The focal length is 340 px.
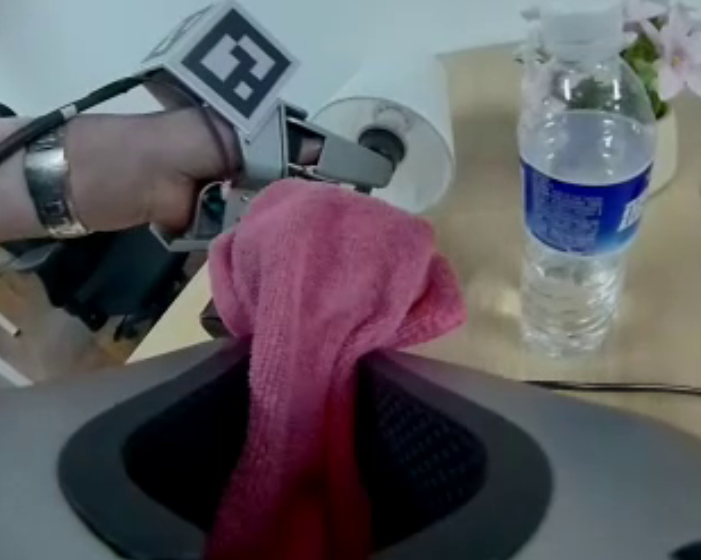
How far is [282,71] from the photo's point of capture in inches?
7.10

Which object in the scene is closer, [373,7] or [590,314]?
[590,314]

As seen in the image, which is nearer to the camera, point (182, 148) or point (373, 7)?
point (182, 148)

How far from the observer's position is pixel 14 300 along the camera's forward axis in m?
2.112

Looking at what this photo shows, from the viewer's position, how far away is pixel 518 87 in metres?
0.489

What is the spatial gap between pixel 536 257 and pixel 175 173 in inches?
8.77

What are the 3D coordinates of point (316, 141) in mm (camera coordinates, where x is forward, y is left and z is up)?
(230, 24, 98)

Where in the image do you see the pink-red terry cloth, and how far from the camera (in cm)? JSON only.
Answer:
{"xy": [323, 282], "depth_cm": 10.2}

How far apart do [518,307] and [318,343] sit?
0.238 meters

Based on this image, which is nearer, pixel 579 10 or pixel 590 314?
pixel 579 10

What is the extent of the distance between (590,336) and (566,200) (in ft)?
0.442

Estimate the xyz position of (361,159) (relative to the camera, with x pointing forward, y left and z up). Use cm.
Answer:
(26.4, -1.0, 9.6)

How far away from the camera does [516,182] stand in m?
0.369

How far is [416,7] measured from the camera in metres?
0.605

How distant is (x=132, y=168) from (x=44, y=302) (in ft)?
8.904

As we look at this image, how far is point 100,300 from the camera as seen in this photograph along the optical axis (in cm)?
103.6

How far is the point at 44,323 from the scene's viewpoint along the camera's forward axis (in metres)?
1.791

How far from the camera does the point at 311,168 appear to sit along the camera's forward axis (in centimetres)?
23.9
